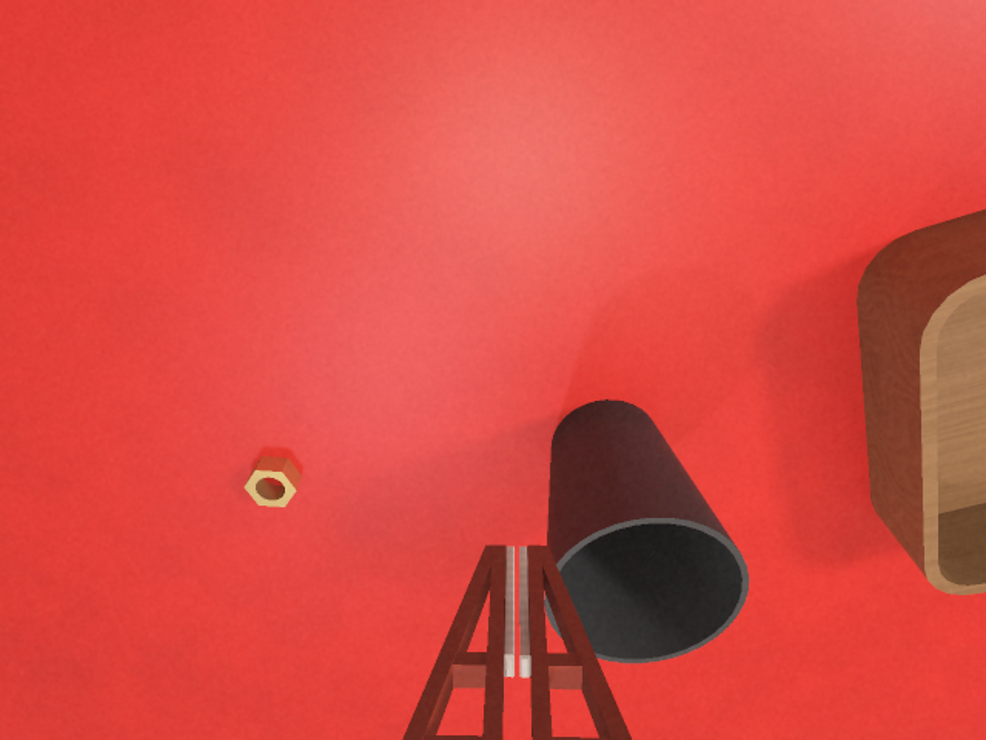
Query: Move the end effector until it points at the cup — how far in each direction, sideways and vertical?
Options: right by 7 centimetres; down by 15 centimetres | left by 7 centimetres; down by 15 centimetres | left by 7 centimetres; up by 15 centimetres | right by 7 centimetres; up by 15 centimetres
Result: right by 7 centimetres; down by 15 centimetres
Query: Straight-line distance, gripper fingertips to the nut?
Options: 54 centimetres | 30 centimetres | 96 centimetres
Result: 30 centimetres
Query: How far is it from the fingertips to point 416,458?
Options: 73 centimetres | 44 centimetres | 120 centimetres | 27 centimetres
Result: 27 centimetres
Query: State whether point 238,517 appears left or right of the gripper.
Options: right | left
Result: left
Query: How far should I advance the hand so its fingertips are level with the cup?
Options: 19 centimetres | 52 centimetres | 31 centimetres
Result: 19 centimetres
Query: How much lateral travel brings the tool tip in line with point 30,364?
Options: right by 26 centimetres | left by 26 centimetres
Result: left by 26 centimetres
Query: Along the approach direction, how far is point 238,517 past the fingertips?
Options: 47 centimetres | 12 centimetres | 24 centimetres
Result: 24 centimetres
